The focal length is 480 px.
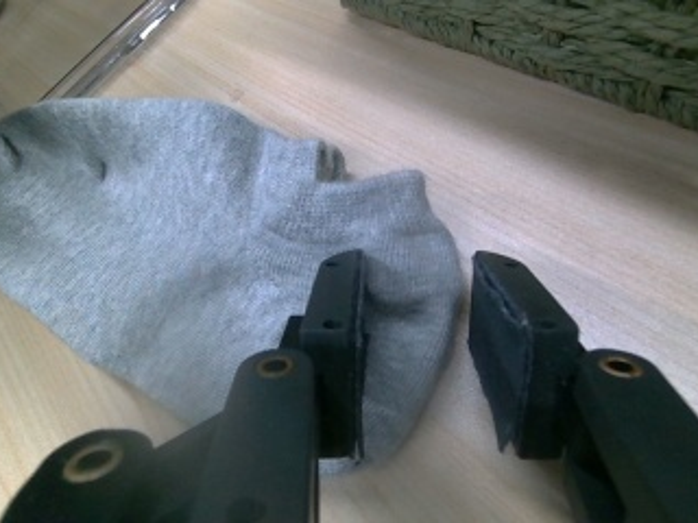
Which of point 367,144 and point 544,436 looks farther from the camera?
point 367,144

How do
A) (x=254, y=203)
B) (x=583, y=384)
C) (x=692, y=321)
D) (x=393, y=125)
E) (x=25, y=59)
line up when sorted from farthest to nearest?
(x=25, y=59)
(x=393, y=125)
(x=254, y=203)
(x=692, y=321)
(x=583, y=384)

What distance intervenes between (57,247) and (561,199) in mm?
148

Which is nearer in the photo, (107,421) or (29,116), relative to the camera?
(107,421)

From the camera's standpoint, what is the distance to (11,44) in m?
0.262

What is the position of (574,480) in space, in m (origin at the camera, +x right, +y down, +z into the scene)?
(0.030, 0.029, 0.061)

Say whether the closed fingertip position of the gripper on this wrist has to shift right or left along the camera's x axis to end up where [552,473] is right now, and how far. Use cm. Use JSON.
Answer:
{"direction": "right", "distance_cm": 2.5}

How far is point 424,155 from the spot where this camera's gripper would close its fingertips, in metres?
0.045

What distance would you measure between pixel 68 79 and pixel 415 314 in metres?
0.216

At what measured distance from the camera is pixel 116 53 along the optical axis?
21.8 cm

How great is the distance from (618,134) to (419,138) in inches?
2.09

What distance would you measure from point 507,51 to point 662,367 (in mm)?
93

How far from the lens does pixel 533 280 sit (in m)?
0.078

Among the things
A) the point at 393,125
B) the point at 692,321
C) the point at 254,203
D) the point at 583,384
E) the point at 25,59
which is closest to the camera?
the point at 583,384

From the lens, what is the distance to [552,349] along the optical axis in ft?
0.215

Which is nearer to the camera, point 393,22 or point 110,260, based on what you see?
point 110,260

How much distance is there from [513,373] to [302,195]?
6.5 centimetres

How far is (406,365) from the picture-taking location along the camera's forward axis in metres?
0.091

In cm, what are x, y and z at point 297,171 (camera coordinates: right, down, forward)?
(-1.3, -2.3, 12.1)

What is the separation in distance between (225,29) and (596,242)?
0.171 metres

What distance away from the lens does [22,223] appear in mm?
158

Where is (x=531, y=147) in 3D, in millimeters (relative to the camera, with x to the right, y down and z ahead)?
(49, -31, 125)

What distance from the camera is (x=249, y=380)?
0.064m

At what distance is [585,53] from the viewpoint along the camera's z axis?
11.4cm

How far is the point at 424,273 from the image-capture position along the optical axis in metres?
0.096

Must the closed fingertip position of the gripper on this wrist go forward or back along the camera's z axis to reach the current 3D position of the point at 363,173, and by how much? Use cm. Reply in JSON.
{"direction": "forward", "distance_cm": 3.0}

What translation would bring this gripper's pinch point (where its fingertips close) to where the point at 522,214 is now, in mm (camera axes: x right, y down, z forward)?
(28, -18, 6)
